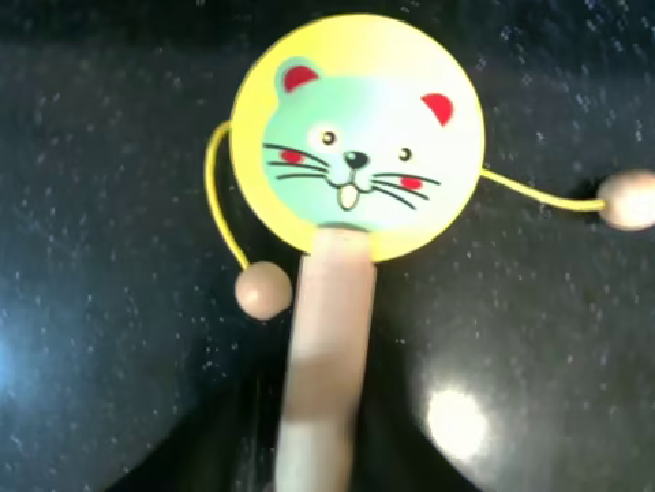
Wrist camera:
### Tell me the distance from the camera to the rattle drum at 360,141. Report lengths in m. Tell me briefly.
The depth is 0.080 meters.

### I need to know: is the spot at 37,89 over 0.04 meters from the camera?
Yes

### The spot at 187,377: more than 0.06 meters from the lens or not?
Yes

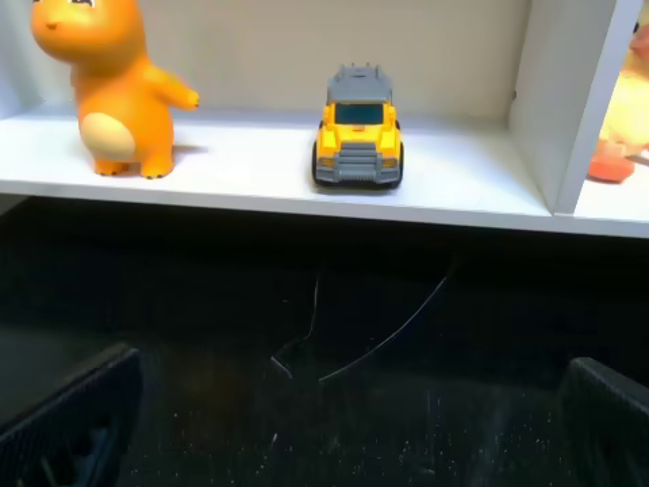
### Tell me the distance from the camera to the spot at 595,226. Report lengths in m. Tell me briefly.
The depth is 0.277 meters.

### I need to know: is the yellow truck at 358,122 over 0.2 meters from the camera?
Yes

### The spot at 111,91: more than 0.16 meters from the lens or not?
Yes

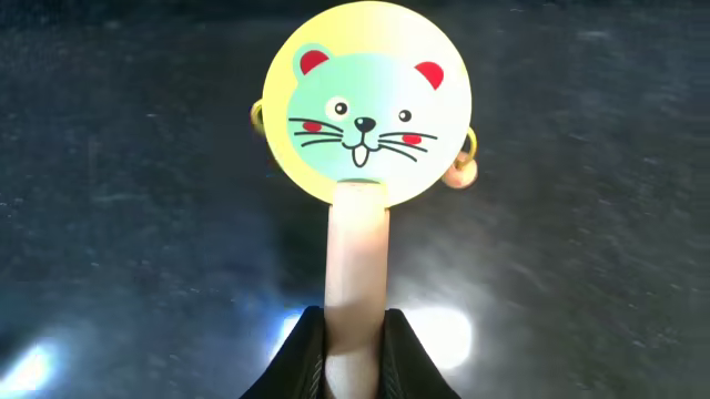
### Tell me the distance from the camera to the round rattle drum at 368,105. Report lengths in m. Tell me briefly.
The depth is 0.076 meters.

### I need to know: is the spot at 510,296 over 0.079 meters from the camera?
Yes

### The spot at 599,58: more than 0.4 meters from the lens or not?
No

